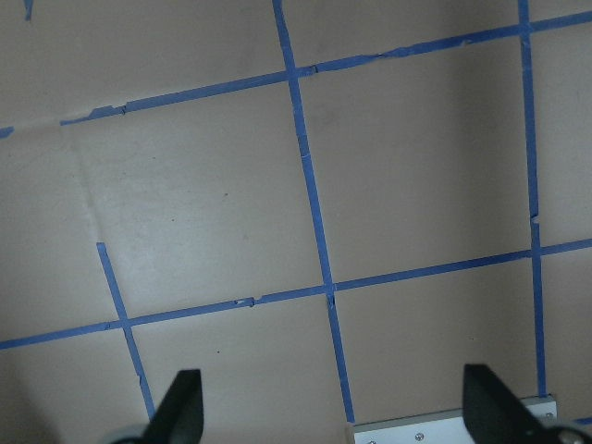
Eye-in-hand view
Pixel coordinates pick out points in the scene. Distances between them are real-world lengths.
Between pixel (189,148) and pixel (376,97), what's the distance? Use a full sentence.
Measured in 3D, the distance from pixel (189,148) to pixel (376,97) is 0.207 m.
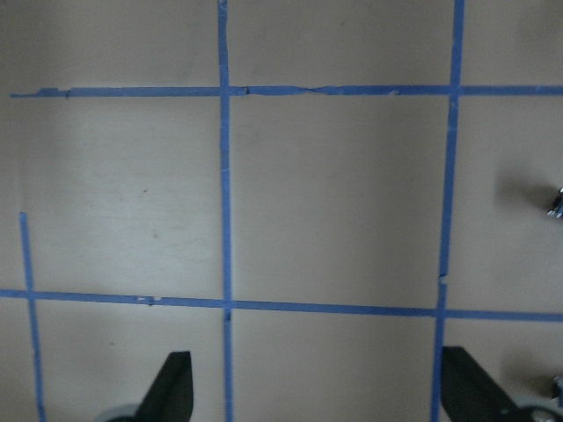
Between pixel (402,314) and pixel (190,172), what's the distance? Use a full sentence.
Measured in 3D, the distance from pixel (402,314) to pixel (190,172) is 0.288 m.
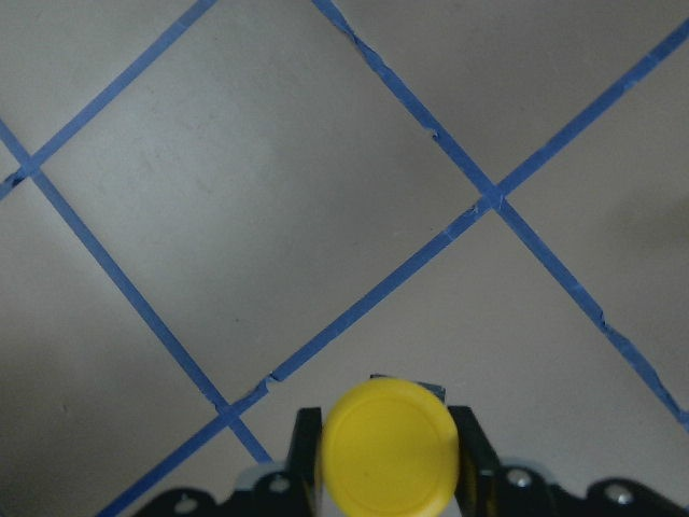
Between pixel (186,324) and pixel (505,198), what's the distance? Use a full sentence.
Measured in 3D, the distance from pixel (186,324) to pixel (505,198) is 0.240 m.
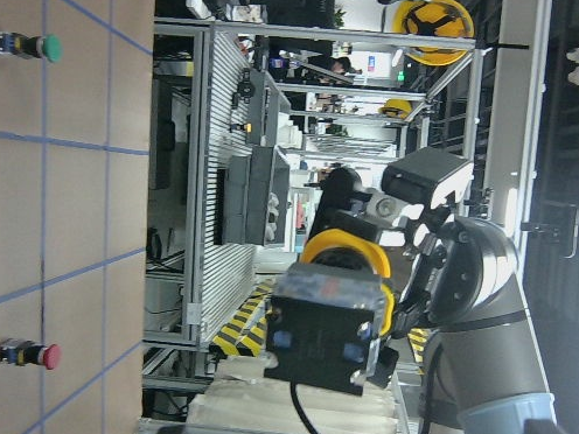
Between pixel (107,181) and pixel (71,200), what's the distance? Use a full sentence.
Measured in 3D, the distance from pixel (107,181) to pixel (71,200) is 0.113 m.
